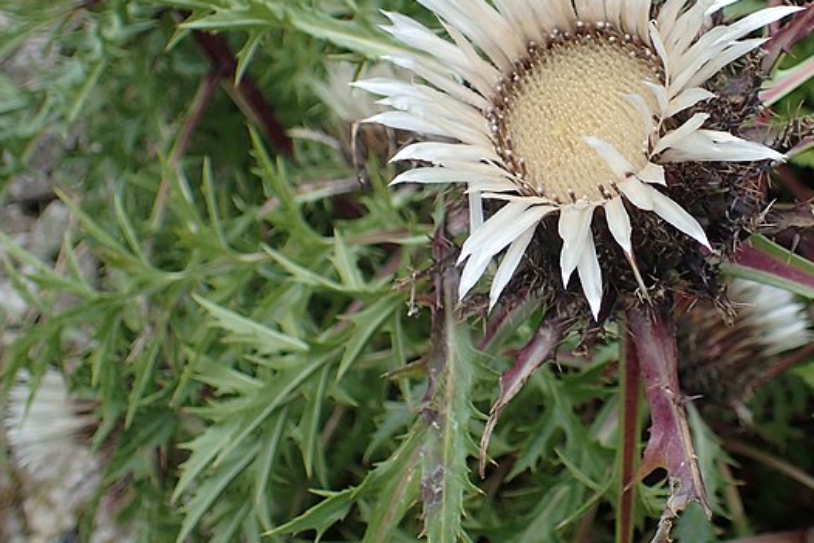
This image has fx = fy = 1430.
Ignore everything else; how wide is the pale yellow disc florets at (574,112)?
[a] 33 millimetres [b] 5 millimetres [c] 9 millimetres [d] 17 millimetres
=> [a] 33 millimetres
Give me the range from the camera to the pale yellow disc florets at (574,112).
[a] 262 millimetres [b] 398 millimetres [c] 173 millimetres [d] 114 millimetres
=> [a] 262 millimetres
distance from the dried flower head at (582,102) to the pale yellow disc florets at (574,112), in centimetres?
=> 0.2 centimetres.
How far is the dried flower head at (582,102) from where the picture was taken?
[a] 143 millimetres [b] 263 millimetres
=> [b] 263 millimetres
